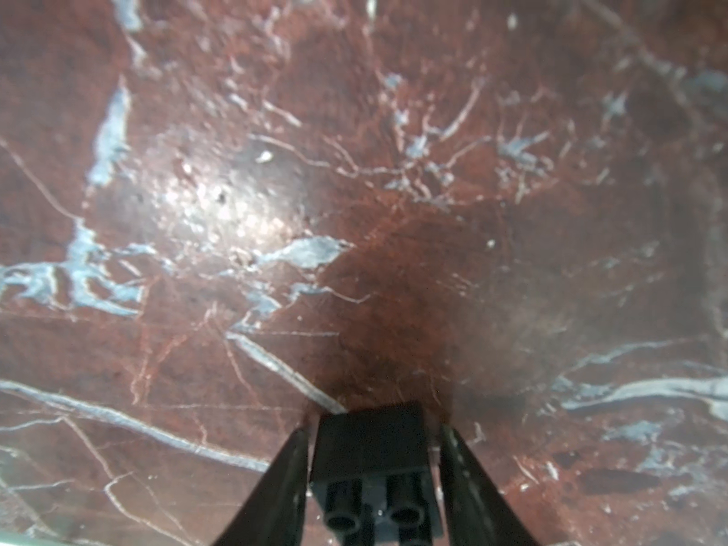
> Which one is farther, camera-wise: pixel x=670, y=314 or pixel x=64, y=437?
Pixel x=64, y=437
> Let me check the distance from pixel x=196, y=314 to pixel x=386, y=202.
Around 6 cm
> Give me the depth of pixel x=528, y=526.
Around 12 cm
